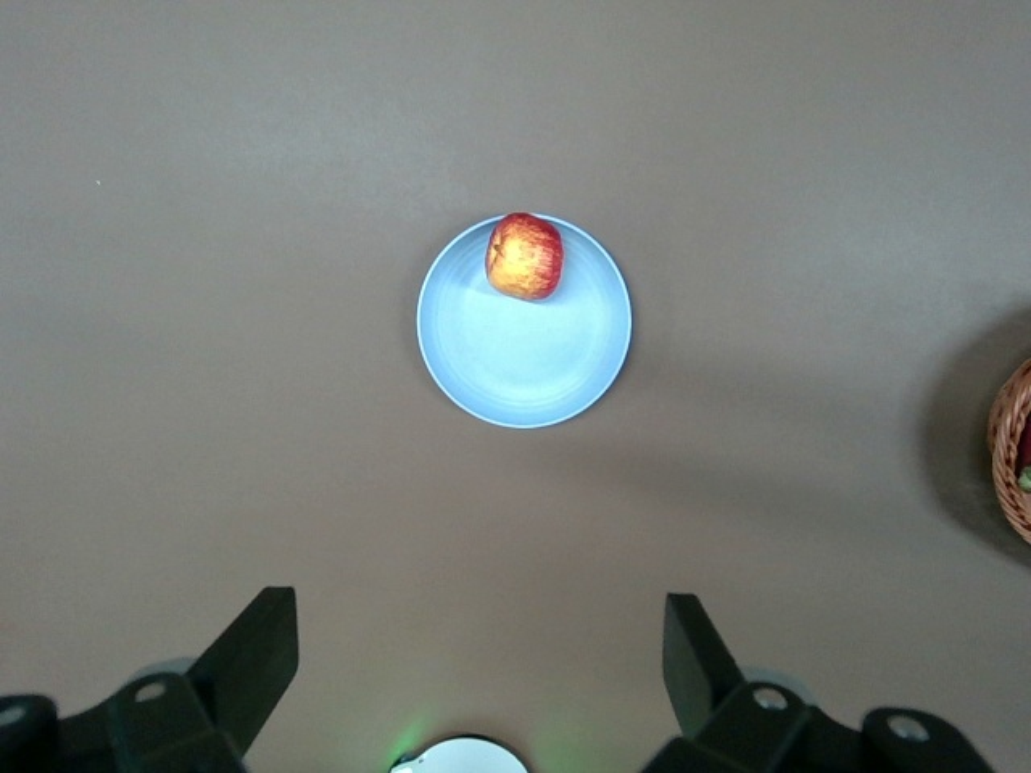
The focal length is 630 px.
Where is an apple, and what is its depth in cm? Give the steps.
Position in the image: (525, 256)
Edges: (514, 297), (536, 218)
Apparent span = sqrt((536 - 514)^2 + (297 - 218)^2) = 82 px
Physical span ≈ 7.0 cm
Depth = focal length * physical span / apparent span = 630 * 7.0 / 82 = 53.8 cm
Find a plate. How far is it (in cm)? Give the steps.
Position in the image: (532, 355)
Edges: (418, 321), (630, 321)
Apparent span = 630 - 418 = 212 px
Physical span ≈ 20.2 cm
Depth = focal length * physical span / apparent span = 630 * 20.2 / 212 = 60.0 cm
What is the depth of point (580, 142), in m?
0.575
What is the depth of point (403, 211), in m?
0.596
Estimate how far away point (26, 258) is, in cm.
62.2
